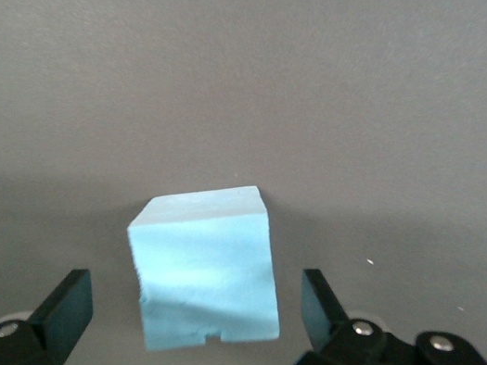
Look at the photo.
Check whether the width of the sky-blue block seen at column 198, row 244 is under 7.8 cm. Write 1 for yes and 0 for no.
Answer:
1
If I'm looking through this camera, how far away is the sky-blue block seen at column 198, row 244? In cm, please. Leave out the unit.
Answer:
15.7
